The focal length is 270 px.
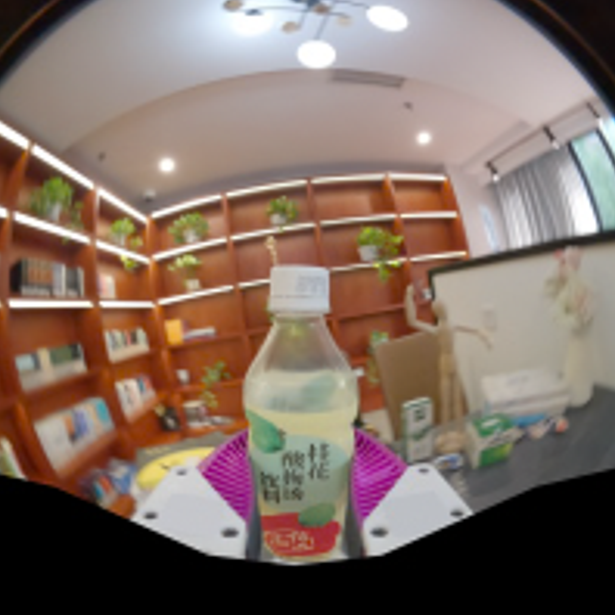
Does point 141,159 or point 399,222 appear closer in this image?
point 141,159

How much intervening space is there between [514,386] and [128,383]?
2434 mm

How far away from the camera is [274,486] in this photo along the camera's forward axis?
9.7 centimetres

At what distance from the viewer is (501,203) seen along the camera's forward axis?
246.6cm

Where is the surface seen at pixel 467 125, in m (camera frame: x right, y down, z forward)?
(1.484, -1.682, 1.691)

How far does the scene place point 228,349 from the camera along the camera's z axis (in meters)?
2.557

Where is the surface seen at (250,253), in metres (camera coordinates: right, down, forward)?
(-0.543, -0.521, 2.514)

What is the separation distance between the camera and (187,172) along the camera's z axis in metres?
2.057

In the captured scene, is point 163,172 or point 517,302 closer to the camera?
point 517,302

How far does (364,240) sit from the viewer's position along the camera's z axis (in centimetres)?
233.7

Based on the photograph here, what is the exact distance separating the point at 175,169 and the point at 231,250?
3.071 feet

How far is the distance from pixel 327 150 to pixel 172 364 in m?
2.575

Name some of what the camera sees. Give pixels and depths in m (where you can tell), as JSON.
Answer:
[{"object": "plastic bottle", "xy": [302, 408], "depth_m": 0.096}, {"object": "flower vase", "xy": [573, 321]}]

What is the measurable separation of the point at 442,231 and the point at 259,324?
2.181 meters

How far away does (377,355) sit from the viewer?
1.071 metres

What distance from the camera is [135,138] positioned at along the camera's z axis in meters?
1.355

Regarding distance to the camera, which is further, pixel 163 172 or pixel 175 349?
pixel 175 349

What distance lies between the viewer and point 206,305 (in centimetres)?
252.9
